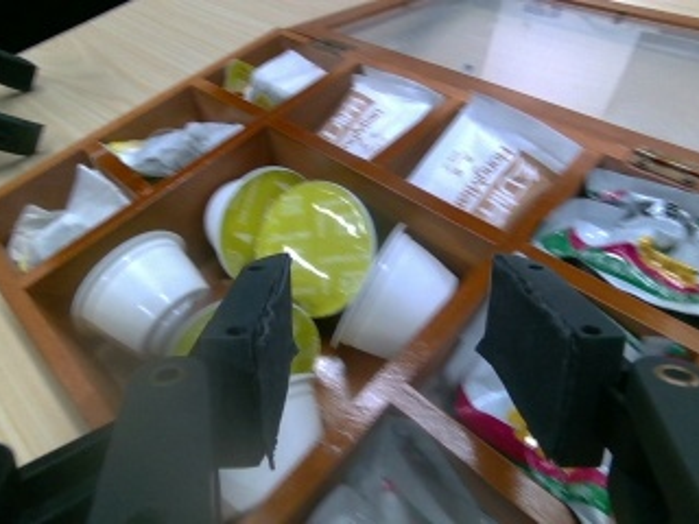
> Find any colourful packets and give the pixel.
(649, 256)
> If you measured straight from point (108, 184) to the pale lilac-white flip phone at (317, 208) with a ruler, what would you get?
This image doesn't seem to have a pale lilac-white flip phone in it.
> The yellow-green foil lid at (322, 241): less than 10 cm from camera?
No
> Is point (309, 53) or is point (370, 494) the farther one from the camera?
Point (309, 53) is the more distant one.
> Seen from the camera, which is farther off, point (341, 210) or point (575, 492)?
Point (341, 210) sits farther back.
